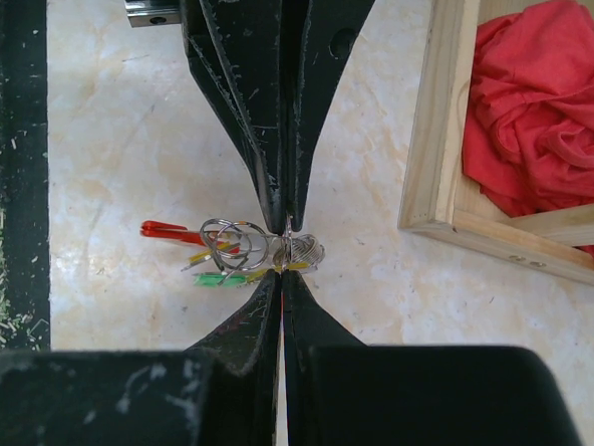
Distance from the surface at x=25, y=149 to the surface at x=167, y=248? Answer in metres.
0.123 metres.

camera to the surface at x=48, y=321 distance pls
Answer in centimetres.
26.6 centimetres.

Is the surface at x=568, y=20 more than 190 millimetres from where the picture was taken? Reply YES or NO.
YES.

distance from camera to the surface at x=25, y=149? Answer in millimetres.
277 millimetres.

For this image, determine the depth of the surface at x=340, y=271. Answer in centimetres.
32.1 centimetres.

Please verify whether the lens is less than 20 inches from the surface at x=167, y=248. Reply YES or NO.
YES.

